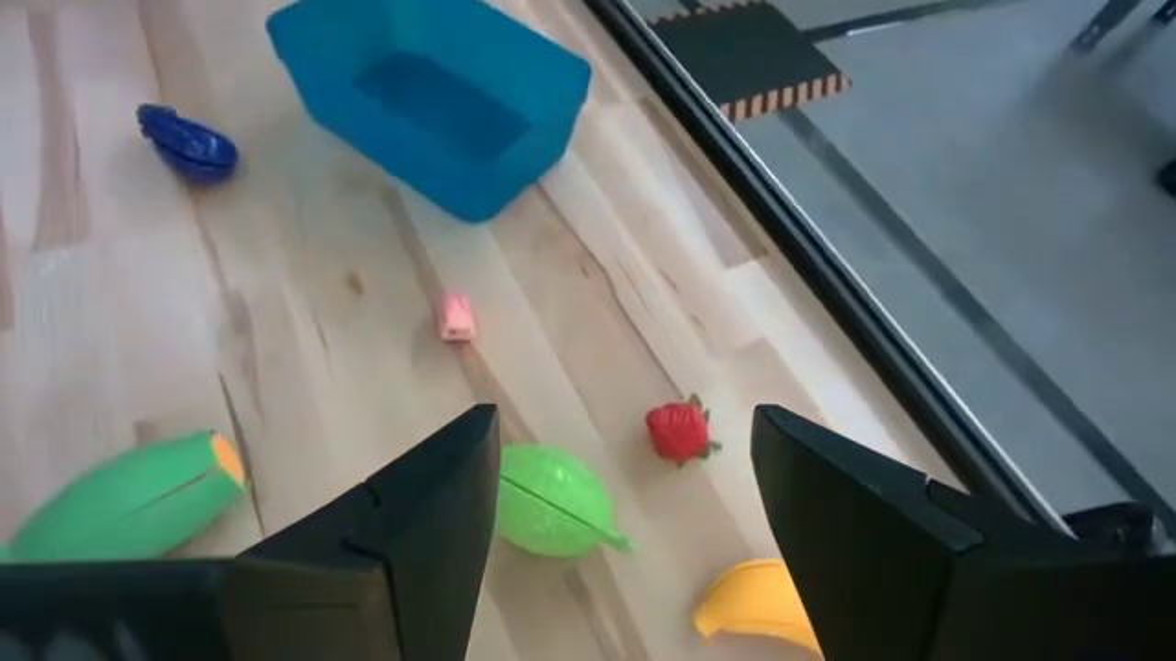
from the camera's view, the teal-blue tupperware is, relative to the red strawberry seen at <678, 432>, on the left.
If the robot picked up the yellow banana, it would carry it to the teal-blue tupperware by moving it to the left in the frame.
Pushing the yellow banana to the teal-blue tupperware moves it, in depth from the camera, farther
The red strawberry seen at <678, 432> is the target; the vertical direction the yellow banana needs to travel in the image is up.
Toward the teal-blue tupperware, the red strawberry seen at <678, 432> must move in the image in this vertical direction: up.
